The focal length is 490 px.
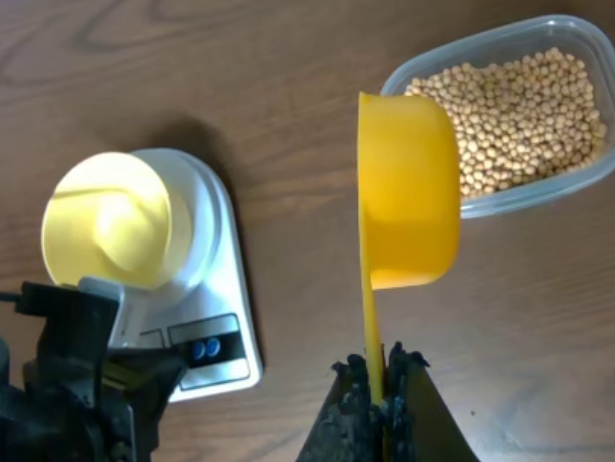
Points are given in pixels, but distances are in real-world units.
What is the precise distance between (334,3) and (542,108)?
0.218 meters

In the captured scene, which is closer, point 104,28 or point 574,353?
point 574,353

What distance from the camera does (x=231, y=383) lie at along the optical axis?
0.421m

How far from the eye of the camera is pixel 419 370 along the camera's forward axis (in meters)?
0.083

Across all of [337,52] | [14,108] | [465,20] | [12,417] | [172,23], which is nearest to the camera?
[12,417]

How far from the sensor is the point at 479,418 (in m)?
0.360

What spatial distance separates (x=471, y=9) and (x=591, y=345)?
28.7 cm

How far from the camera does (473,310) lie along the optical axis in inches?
14.61

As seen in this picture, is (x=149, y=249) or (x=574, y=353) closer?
(x=574, y=353)

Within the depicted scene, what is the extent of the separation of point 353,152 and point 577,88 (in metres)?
0.182

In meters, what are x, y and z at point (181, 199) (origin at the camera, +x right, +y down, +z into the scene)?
(-0.100, -0.025, 0.412)

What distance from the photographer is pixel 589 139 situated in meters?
0.318

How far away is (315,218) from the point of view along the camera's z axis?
427 millimetres

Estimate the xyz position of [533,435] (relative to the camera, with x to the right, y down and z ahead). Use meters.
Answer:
(0.166, 0.150, 0.345)

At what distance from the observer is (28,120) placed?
22.02 inches

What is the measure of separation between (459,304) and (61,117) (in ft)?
1.460

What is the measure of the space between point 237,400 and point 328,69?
30.0 cm

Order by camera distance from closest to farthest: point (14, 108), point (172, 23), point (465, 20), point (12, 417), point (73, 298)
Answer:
point (12, 417) < point (73, 298) < point (465, 20) < point (172, 23) < point (14, 108)

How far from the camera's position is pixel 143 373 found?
353 millimetres

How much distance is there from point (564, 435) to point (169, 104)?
1.469 feet

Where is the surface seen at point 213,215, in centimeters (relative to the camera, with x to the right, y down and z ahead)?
(-7.6, -1.3, 42.2)

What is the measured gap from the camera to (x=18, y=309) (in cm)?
32.0
